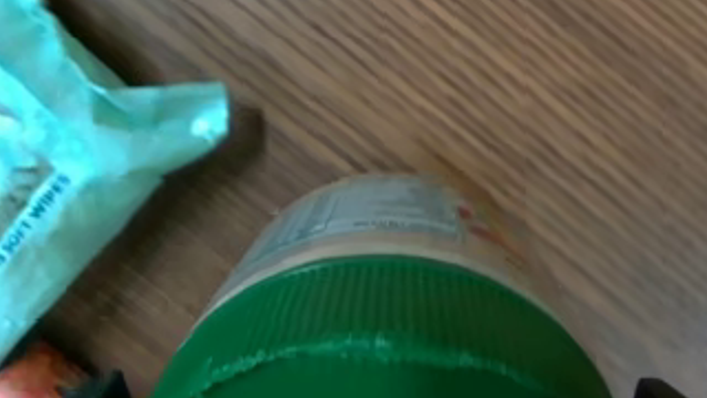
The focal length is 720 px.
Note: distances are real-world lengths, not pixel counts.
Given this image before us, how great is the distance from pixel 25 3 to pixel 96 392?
7.3 cm

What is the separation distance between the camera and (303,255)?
0.318 feet

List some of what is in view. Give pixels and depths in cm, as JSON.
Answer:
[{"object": "green-capped bottle", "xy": [385, 396], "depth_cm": 7.0}]

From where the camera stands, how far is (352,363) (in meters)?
0.07

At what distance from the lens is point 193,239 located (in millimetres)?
158

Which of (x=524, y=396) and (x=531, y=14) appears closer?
(x=524, y=396)

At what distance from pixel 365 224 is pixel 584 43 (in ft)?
0.22

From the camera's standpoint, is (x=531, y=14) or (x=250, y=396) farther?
(x=531, y=14)

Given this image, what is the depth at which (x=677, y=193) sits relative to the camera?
0.487 feet

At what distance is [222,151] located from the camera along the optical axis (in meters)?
0.15

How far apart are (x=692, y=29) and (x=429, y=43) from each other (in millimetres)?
53

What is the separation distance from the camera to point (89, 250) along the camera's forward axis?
14.1 centimetres

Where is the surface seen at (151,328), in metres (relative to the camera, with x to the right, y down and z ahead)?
(-0.045, 0.028, 0.163)

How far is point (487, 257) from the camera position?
105 millimetres

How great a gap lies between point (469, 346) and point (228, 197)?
0.304ft

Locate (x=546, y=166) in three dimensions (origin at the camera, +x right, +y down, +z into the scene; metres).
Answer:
(0.041, -0.007, 0.149)

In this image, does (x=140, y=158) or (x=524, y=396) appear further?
(x=140, y=158)

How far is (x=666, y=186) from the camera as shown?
148 millimetres
